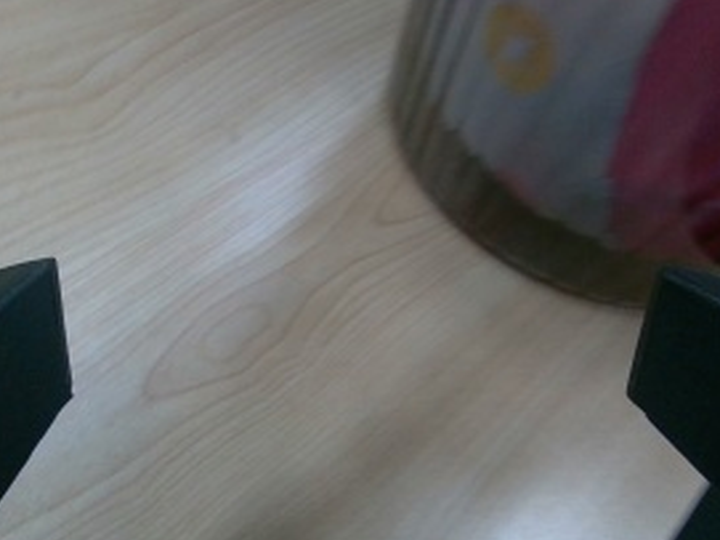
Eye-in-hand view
Depth to pixel (580, 174), please. (in meters) Round it. Digits only.
Answer:
0.17
distance from pixel (78, 309) to pixel (107, 448), in meters? Round it. Digits only.
Answer:
0.04
Which is farther away in this picture, pixel (107, 448) or pixel (67, 262)?
Answer:
pixel (67, 262)
Answer this for the image: pixel (617, 89) closer to the camera than pixel (452, 168)? Answer yes or no.
Answer:
Yes
what depth is pixel (78, 309) at
(in meters) Round it. Digits only.
Answer:
0.16
How long would a straight line from pixel (538, 440) to pixel (67, 262) be, in meters? Round it. Digits only.
Answer:
0.15
Check whether the distance from the camera to pixel (538, 440) is below 0.28 m. Answer yes or no.
Answer:
Yes
